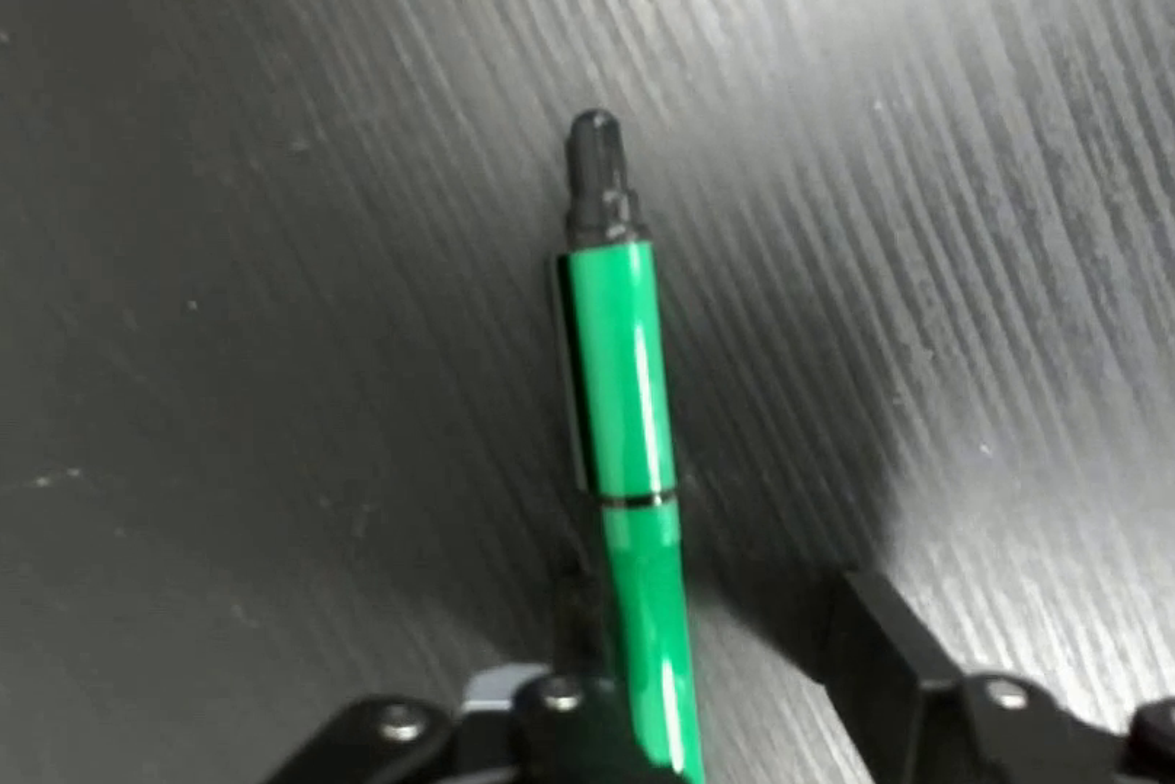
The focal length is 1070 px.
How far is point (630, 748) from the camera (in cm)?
11.3
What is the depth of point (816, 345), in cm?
15.8
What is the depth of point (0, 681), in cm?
17.4
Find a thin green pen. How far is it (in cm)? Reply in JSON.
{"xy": [634, 408], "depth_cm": 15.1}
